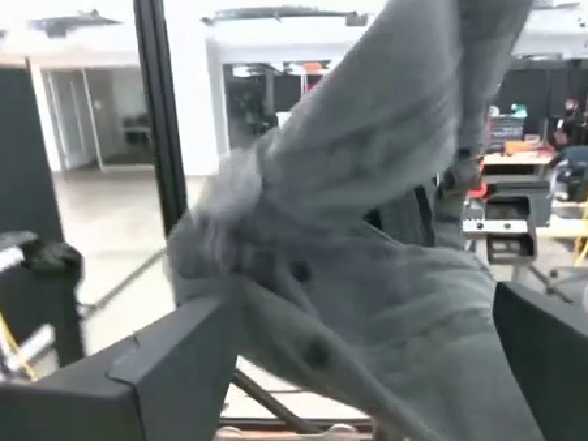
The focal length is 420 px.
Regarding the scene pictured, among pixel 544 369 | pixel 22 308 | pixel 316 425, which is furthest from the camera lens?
pixel 22 308

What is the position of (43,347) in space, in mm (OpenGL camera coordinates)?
(-1593, -813, -2763)

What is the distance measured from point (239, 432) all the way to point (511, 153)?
4464mm

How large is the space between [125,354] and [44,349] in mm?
3215

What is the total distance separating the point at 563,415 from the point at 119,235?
4.855m

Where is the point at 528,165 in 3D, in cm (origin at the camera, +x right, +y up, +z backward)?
(231.5, 54.8, -396.0)

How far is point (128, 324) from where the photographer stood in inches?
117.67

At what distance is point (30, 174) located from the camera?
288.3 centimetres

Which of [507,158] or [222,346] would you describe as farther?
[507,158]

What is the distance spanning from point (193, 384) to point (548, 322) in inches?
2.71

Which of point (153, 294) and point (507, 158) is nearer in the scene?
point (153, 294)

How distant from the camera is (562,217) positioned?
7.896ft

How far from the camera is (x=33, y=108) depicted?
9.692 feet

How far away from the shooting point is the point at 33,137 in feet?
9.624

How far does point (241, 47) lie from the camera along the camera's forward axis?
18.289ft

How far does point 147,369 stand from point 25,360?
121.96 inches

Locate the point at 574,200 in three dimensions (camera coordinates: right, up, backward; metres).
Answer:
(1.974, 0.144, -2.794)

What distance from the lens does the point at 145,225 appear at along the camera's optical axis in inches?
191.45

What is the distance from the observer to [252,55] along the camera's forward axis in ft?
18.232

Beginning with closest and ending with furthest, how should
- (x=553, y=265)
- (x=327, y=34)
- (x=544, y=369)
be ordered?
1. (x=544, y=369)
2. (x=553, y=265)
3. (x=327, y=34)

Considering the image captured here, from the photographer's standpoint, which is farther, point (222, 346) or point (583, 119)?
point (583, 119)

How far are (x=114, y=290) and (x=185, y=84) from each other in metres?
3.483

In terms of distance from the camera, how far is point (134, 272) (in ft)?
12.133
